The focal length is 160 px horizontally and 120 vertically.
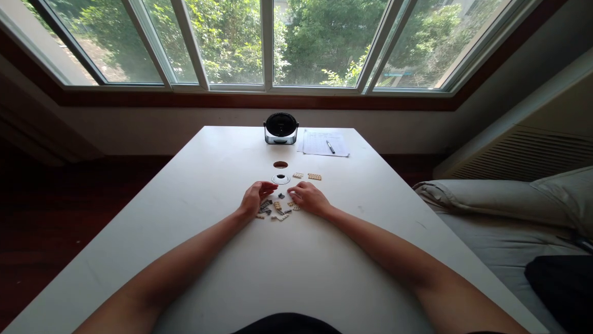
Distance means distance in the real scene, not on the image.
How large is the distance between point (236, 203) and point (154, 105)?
1531mm

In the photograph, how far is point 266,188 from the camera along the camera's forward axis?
1.564 ft

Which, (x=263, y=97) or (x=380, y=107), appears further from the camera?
(x=380, y=107)

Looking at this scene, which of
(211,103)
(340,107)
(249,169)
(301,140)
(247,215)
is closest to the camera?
(247,215)

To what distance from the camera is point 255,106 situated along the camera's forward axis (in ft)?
4.523

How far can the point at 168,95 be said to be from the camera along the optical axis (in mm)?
1157

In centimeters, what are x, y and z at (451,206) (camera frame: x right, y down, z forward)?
(87.3, 30.2, 99.8)

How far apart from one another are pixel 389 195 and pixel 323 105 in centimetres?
120.2

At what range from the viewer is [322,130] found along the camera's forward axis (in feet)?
3.144

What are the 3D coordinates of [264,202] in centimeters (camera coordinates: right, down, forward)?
(-10.0, 14.4, 47.9)

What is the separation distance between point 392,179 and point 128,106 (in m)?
2.010

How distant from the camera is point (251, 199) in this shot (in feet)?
1.283

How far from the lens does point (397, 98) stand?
57.35 inches

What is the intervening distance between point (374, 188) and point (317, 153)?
0.299 meters

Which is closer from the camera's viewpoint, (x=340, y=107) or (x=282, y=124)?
(x=282, y=124)

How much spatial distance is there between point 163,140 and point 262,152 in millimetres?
1367

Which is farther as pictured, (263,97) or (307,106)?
(307,106)

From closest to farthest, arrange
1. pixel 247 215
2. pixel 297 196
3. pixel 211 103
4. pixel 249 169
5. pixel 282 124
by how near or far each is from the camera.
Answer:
pixel 247 215 < pixel 297 196 < pixel 249 169 < pixel 282 124 < pixel 211 103

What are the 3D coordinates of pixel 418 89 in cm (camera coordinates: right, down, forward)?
(100.3, -85.0, 146.6)

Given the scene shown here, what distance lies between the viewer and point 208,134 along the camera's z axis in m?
0.858

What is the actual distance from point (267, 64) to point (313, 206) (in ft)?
4.063

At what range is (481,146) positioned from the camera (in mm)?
1528

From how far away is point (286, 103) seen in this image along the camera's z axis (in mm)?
1378
